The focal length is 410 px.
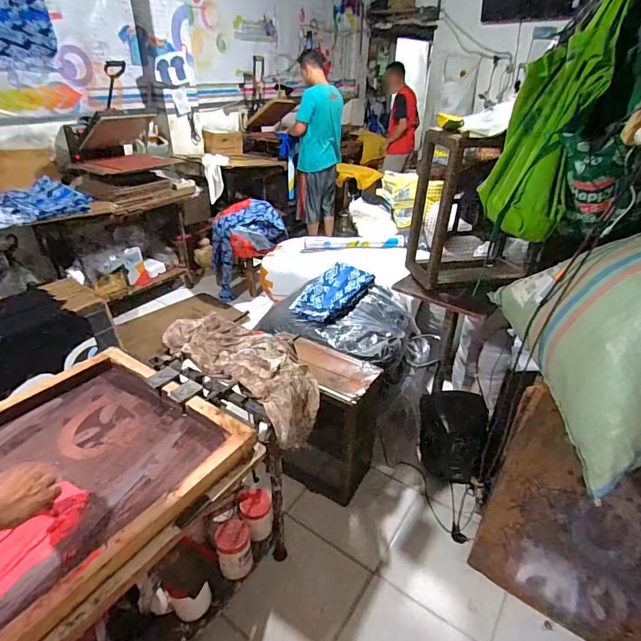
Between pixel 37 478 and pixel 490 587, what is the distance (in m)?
1.43

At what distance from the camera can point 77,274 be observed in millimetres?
2542

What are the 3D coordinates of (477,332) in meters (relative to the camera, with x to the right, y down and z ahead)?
(0.777, 0.059, 2.034)

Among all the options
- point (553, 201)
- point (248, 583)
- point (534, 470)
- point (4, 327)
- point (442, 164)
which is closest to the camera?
point (553, 201)

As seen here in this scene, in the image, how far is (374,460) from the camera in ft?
6.07

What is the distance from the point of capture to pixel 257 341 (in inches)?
49.27

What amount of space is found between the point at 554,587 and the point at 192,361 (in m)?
1.35

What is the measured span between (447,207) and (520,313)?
20.35 inches

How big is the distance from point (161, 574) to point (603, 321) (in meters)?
1.32

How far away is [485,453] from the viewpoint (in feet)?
5.35

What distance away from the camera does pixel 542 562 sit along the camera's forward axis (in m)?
1.30

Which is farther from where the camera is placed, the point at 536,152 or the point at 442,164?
the point at 442,164

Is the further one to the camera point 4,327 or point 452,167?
point 4,327

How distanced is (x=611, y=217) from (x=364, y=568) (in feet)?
4.63

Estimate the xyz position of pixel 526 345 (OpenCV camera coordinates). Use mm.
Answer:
(570, 71, 1140)

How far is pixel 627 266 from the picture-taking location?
892 mm

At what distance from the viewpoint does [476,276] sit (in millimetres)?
1722

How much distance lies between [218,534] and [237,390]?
18.54 inches

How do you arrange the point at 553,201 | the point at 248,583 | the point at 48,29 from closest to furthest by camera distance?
the point at 553,201, the point at 248,583, the point at 48,29

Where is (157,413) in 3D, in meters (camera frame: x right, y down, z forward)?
(-0.426, 0.242, 1.075)

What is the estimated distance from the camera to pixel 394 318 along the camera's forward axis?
1.89 m

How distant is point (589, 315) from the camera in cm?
92.9
